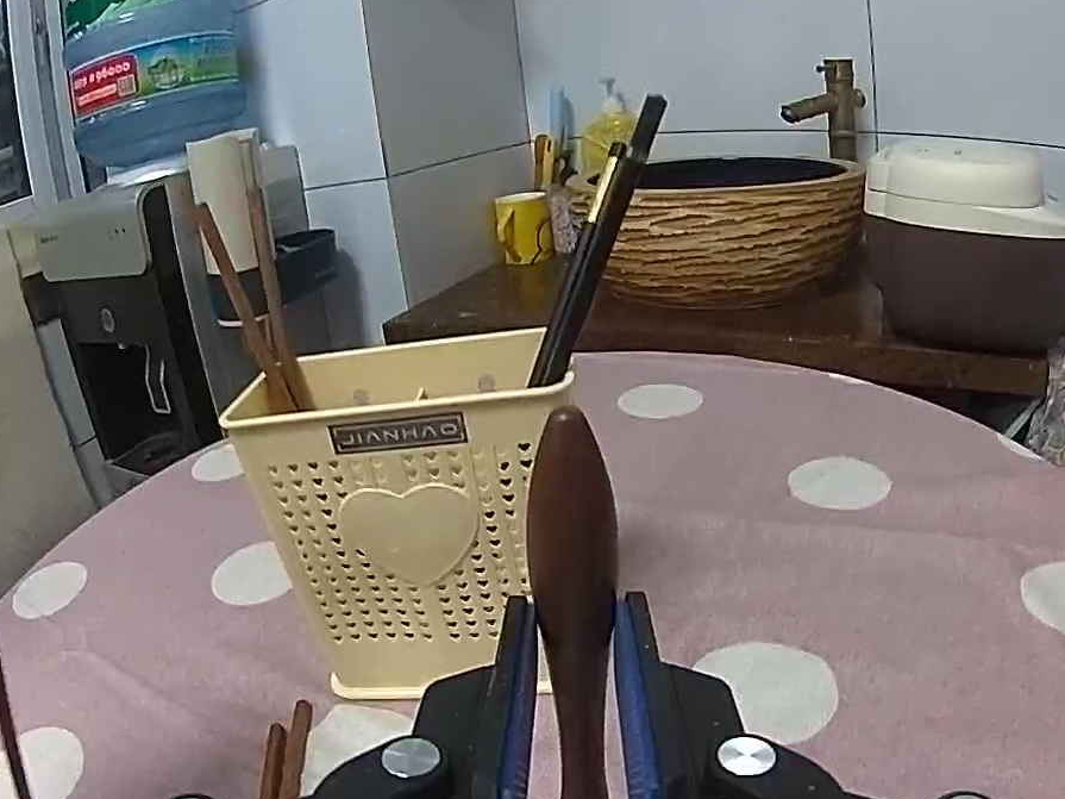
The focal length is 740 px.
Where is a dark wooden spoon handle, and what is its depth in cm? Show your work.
Position in the image: (569, 507)
Opposite edges: (537, 615), (612, 615)
Apparent size = 612 − 537 = 75 px
True size ≈ 1.2 cm
Depth = focal length × true size / apparent size = 740 × 1.2 / 75 = 11.8 cm
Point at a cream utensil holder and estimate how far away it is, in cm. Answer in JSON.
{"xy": [390, 497], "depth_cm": 27.9}
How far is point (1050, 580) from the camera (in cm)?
34.2
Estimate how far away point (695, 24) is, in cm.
101.6
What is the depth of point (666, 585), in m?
0.39
